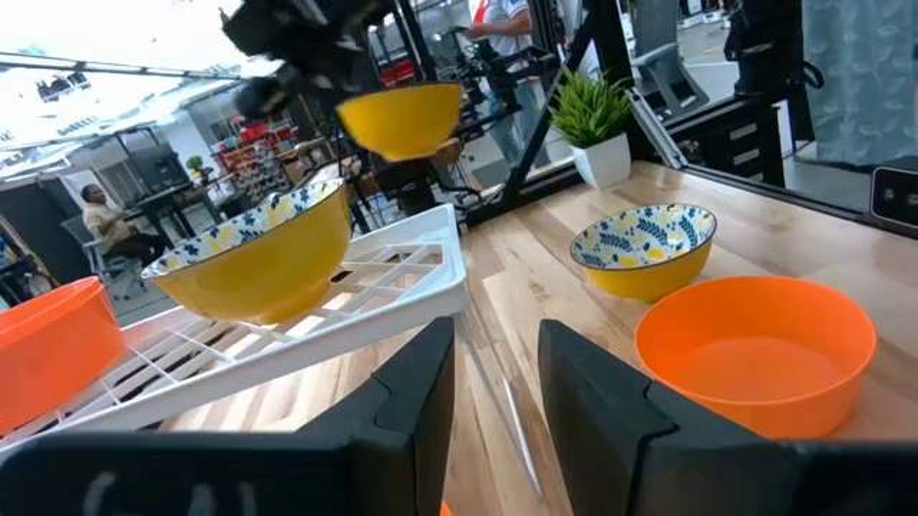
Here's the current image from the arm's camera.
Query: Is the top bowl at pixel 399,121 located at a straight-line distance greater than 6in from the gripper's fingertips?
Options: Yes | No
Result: Yes
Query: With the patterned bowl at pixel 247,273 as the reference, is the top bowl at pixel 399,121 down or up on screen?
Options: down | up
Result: up
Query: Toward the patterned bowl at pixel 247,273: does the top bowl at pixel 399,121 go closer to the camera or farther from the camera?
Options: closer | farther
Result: closer
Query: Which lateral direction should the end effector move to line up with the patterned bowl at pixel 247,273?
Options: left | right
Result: left
